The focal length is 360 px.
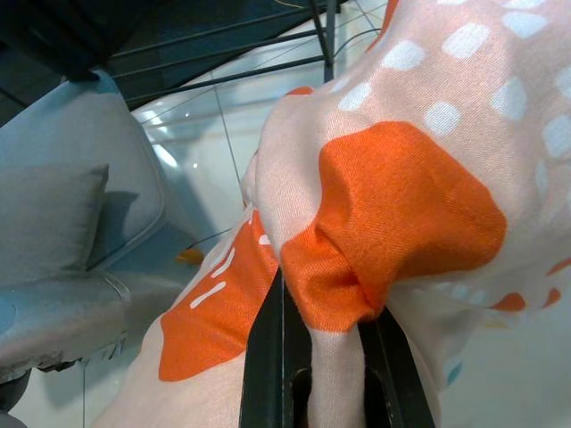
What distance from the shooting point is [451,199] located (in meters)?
0.07

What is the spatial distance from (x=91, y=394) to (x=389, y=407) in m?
1.07

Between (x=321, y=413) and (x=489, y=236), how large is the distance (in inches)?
1.83

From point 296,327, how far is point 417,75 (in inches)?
2.44

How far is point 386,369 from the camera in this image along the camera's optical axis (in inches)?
2.63

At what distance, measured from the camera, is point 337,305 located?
6.4 cm

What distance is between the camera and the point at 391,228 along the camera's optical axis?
64 millimetres

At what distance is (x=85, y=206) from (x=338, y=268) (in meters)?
0.63

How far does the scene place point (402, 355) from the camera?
6.8cm

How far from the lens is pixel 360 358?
6.4cm

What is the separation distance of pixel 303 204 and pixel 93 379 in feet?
3.54

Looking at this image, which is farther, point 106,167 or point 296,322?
point 106,167

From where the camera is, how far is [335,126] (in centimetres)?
7.8

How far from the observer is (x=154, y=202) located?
0.68 meters

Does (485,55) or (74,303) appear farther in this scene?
(74,303)

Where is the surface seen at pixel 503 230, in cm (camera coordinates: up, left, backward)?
(-0.4, -4.3, -7.1)

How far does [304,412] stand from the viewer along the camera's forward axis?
0.07 m

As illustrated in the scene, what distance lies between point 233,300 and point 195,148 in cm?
91.4

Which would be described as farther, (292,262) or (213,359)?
(213,359)

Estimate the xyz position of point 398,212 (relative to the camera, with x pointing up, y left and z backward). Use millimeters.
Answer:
(-1, -20, -65)

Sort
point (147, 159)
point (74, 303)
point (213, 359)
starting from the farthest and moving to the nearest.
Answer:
point (147, 159) → point (74, 303) → point (213, 359)

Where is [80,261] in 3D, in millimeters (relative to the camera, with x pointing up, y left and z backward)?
(-88, 333, -590)

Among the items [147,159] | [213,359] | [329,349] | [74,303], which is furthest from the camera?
[147,159]
